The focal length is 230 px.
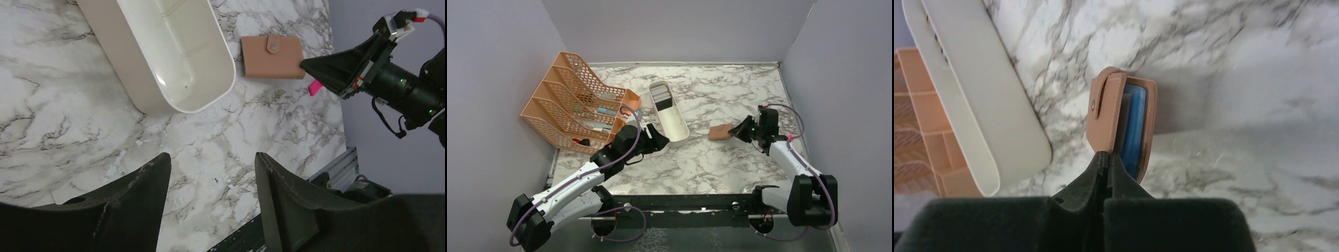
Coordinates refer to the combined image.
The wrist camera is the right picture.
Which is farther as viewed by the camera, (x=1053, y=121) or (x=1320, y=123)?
(x=1053, y=121)

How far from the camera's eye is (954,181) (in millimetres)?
454

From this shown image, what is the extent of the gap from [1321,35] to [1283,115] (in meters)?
0.05

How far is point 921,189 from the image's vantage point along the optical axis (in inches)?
22.24

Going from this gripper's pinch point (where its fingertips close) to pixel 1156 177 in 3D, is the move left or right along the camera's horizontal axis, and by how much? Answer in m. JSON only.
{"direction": "right", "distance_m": 0.042}

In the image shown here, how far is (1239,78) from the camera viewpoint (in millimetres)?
154

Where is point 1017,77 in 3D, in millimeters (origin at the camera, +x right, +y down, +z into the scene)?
(-148, -74, 336)

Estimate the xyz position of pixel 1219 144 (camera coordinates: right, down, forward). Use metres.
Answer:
(0.077, 0.013, 0.173)

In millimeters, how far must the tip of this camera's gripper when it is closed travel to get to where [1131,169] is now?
18

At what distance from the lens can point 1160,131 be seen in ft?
0.67

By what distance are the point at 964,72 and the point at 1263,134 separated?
325 mm

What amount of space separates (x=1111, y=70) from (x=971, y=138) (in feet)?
0.94

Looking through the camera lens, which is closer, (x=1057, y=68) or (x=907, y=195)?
(x=1057, y=68)

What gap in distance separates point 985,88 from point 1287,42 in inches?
12.30

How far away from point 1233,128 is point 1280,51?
0.184 ft

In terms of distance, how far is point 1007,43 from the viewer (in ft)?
1.09

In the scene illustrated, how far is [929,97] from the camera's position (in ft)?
1.51

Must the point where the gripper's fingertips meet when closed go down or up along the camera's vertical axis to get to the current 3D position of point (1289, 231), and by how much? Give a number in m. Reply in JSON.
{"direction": "down", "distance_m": 0.053}

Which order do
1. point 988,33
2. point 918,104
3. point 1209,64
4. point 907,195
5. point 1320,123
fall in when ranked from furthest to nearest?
1. point 907,195
2. point 918,104
3. point 988,33
4. point 1209,64
5. point 1320,123

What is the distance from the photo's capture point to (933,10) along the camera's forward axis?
28.8 cm

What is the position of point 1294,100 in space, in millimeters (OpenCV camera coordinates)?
(108, -16, 137)

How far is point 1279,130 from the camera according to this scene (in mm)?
146

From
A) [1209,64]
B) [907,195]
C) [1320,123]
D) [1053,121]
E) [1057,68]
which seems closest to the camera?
[1320,123]

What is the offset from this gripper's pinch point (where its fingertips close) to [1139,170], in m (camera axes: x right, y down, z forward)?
(0.020, 0.010, 0.006)

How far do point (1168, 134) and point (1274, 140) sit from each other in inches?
3.04

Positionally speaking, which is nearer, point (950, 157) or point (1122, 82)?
point (1122, 82)

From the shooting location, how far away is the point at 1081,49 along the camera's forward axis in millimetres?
241
